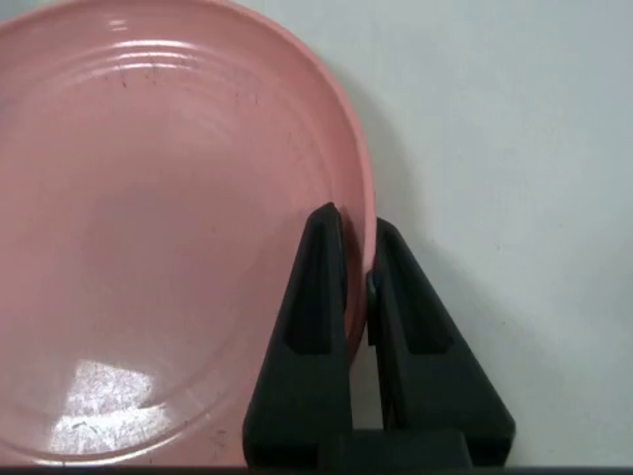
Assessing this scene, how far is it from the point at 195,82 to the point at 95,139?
0.047 meters

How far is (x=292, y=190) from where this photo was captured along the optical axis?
0.151 metres

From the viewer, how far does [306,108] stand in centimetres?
15.1

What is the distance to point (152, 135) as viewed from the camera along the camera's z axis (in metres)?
0.172

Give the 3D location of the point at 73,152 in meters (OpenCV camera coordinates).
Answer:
(-0.098, -0.034, 0.174)

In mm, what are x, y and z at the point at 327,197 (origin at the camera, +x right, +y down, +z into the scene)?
(4, -13, 143)

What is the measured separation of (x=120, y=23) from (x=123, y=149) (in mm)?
52

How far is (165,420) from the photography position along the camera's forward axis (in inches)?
5.44

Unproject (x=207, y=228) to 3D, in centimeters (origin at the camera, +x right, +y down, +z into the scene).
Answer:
(-4.0, -0.3, 15.7)

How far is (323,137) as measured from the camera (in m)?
0.146

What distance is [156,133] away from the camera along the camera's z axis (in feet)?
0.564

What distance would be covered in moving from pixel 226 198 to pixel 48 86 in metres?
0.098

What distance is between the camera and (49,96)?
0.183 meters

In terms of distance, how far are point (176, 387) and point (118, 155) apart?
9.3 centimetres

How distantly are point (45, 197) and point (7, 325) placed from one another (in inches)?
1.95

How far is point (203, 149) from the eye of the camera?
16.6 cm

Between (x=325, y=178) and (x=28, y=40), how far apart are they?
0.140 metres

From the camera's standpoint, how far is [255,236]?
0.152m
